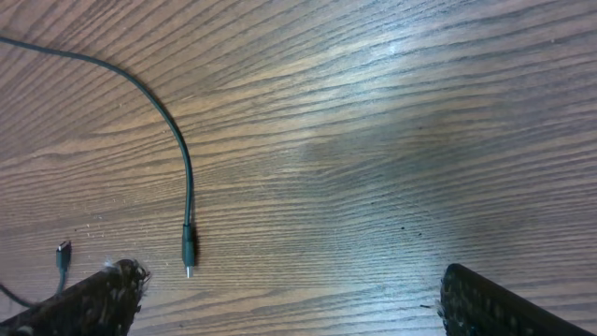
point (341, 297) depth	22.8 centimetres
distance camera to point (304, 206)	21.8 centimetres
point (304, 206) → point (341, 213) length	2.7 centimetres
camera-to-point (341, 213) distance	21.0 centimetres
camera-to-point (345, 105) distance	19.0 centimetres
